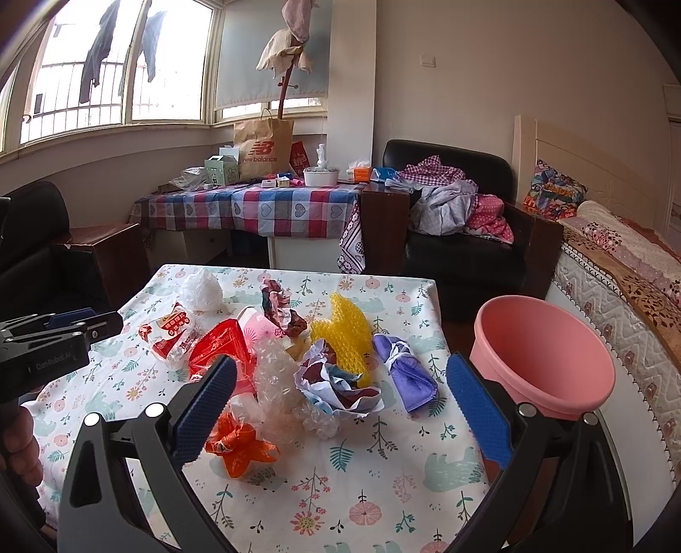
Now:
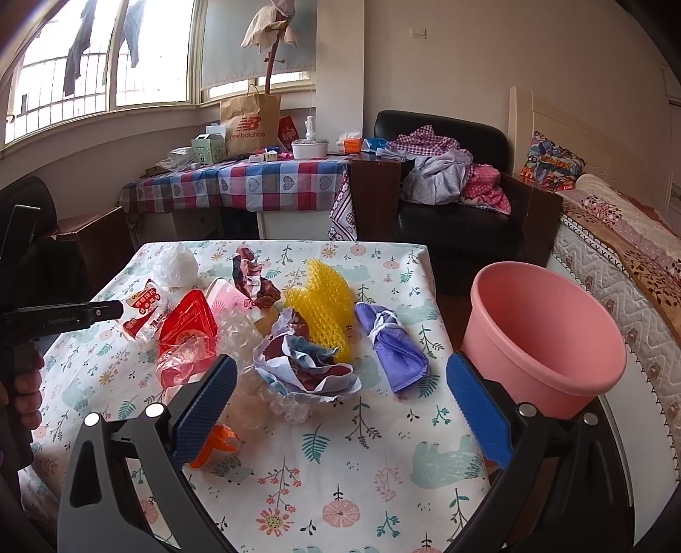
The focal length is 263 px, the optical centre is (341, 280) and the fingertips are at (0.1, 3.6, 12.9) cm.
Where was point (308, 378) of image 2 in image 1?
[342, 399]
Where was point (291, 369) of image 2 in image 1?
[333, 392]
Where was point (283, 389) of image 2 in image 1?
[327, 407]
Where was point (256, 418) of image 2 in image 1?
[290, 433]
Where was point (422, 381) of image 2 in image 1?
[431, 402]
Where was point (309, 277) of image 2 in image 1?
[333, 310]
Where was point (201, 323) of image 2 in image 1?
[234, 349]
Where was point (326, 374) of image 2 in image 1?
[358, 396]
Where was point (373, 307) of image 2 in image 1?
[388, 338]
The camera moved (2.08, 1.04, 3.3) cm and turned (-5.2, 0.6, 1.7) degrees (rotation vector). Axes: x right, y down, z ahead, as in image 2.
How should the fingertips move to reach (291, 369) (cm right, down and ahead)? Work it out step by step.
In image 1: (333, 392)
Lens distortion: small
Corrected for the turn = (333, 392) rotated by (5.2, -0.6, -1.7) degrees = (333, 365)
Shift in x = 333 - 291 = 42 px
Pixels from centre = 333 - 341 = -8 px
Depth = (focal length * move right - pixels from centre * move ahead) / shift = (263 * 2.08 - (-8) * 3.3) / 42 = (547.04 - (-26.4)) / 42 = 573.44 / 42 = 13.7 cm
Right of the camera: about -2.7 cm
Down from the camera: about 4.9 cm
Offset = (right, down, depth) - fingertips = (-2.7, 4.9, 13.7) - (0.1, 3.6, 12.9) = (-2.8, 1.3, 0.8) cm
Between the fingers? maybe
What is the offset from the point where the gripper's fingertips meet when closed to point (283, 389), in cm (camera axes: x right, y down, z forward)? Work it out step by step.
In image 1: (327, 407)
Lens distortion: too large to triangulate
Depth: about 12.3 cm
Right of the camera: about -3.0 cm
Down from the camera: about 5.5 cm
Offset = (right, down, depth) - fingertips = (-3.0, 5.5, 12.3) - (0.1, 3.6, 12.9) = (-3.1, 1.9, -0.6) cm
Between the fingers? maybe
